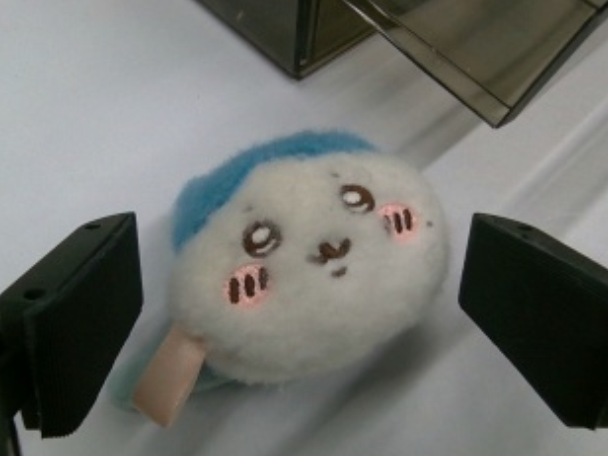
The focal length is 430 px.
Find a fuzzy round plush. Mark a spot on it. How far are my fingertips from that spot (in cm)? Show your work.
Where the fingertips would meet: at (312, 242), depth ~ 11.2 cm
Fuzzy round plush: at (304, 265), depth ~ 8.2 cm
Forward = object depth - fingertip depth = 8.2 - 11.2 = -3.0 cm
Right of the fingertips ~ -0.4 cm
Down from the fingertips ~ 0.4 cm
Total distance = sqrt(forward**2 + right**2 + down**2) = sqrt((-3.0)**2 + (-0.4)**2 + 0.4**2) = 3.1 cm
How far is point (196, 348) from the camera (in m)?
0.09
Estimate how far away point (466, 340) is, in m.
0.11
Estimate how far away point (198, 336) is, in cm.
8.6
